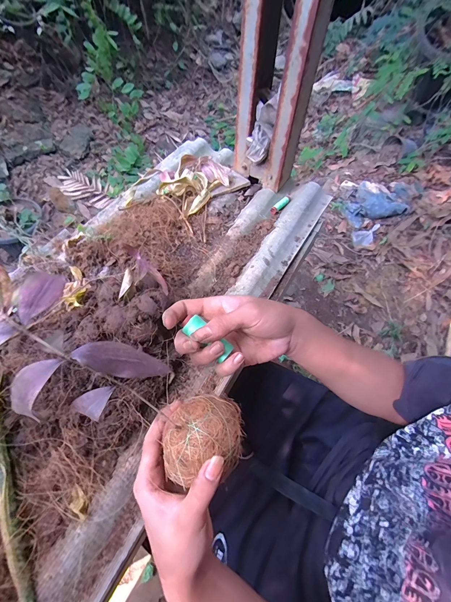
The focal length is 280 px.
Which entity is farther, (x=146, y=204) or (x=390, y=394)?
(x=146, y=204)

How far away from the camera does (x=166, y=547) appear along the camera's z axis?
228mm

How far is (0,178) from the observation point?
2001mm

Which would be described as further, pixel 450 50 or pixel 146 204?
pixel 450 50

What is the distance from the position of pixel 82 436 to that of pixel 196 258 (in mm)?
314

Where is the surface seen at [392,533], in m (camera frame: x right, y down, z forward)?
(0.170, 0.237, 0.289)

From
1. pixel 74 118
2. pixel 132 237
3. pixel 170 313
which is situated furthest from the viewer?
pixel 74 118

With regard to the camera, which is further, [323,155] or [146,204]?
[323,155]

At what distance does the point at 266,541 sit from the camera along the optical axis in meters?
0.395

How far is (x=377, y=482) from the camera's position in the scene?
0.333 m

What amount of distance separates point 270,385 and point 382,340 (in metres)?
0.865

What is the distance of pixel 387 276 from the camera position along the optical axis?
136.1 centimetres

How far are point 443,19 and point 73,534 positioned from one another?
2.625 m

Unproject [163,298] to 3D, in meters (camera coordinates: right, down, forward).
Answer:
(-0.087, -0.004, 0.397)

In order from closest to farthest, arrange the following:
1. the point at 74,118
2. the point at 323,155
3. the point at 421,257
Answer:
the point at 421,257, the point at 323,155, the point at 74,118

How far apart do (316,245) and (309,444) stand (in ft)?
3.811

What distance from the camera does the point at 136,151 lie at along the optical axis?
6.893 ft

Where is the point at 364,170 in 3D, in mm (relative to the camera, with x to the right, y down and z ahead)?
(866, -812, 1760)

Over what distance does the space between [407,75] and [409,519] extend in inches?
87.45

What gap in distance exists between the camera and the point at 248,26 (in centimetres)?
42.1

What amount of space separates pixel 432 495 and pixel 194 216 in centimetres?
51.1

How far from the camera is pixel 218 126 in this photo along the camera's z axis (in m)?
2.413

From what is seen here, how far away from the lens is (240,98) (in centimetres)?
50.4
